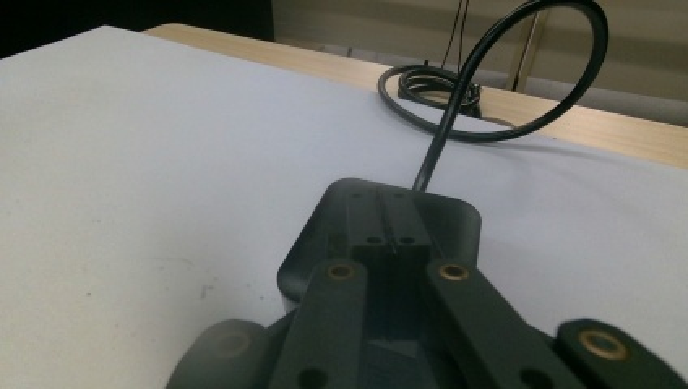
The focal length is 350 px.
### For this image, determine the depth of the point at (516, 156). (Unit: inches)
About 9 in

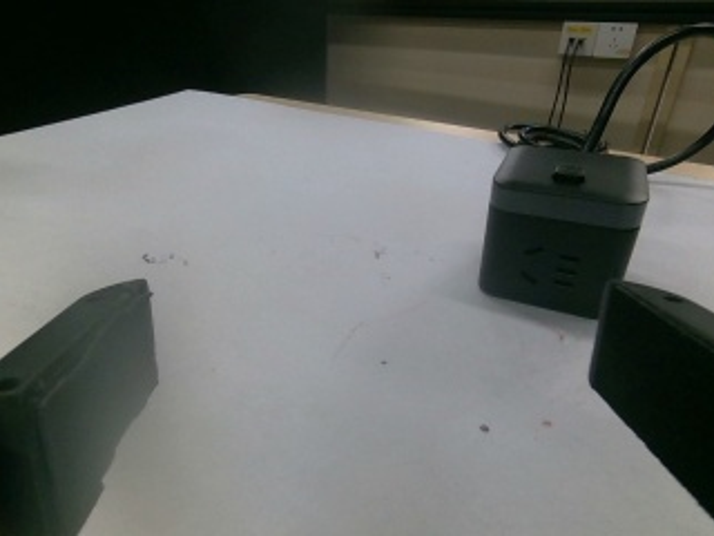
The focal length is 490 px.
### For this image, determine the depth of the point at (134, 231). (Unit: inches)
About 12 in

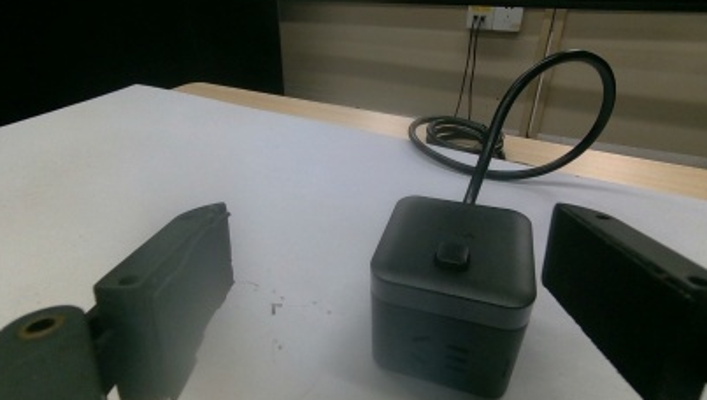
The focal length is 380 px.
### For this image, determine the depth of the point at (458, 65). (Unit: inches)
About 52 in

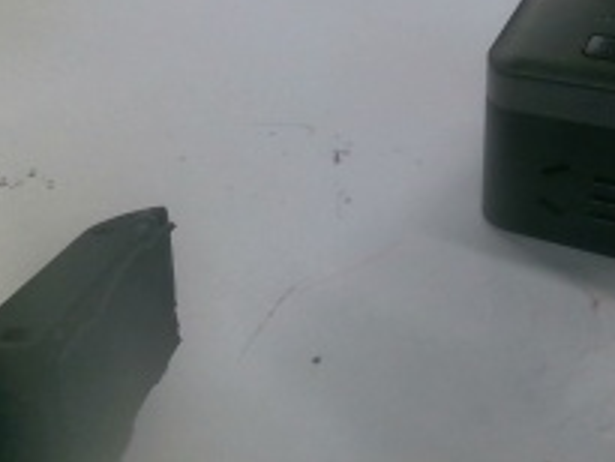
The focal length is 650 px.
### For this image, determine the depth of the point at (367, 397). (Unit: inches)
About 6 in

